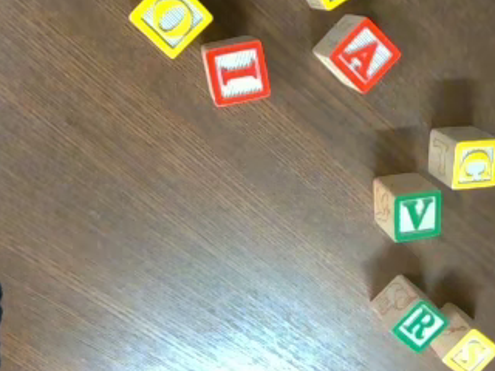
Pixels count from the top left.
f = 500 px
- From the gripper, is the yellow cube at pixel (474, 353) toward the right or left edge of the image?
- Right.
- From the yellow-faced cube at pixel (172, 17) to the yellow cube at pixel (474, 353): what is the 3D move in camera-relative left/right, up/down and forward/back?
- 18.7 cm to the right, 20.6 cm down, 8.2 cm forward.
